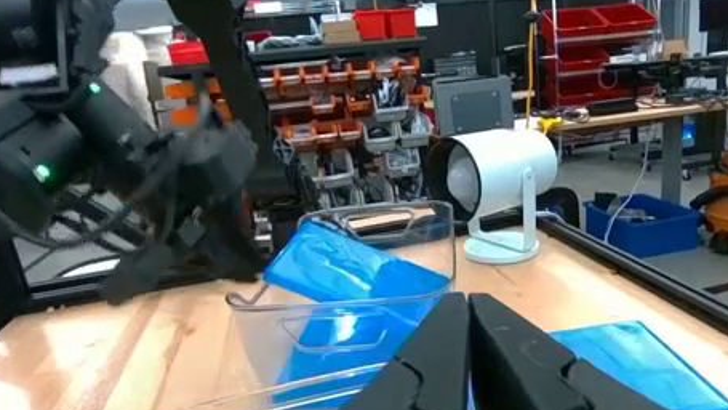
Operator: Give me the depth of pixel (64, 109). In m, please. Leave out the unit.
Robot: 0.342
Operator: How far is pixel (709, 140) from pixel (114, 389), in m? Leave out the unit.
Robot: 3.552
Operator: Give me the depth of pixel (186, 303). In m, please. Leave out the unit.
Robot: 0.660
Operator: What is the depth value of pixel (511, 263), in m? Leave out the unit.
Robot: 0.630
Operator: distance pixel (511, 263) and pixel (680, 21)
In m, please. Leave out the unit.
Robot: 5.013
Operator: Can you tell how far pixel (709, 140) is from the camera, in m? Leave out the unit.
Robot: 3.047
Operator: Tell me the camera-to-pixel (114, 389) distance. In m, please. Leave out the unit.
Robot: 0.488
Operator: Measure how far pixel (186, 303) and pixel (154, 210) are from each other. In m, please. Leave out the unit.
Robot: 0.313
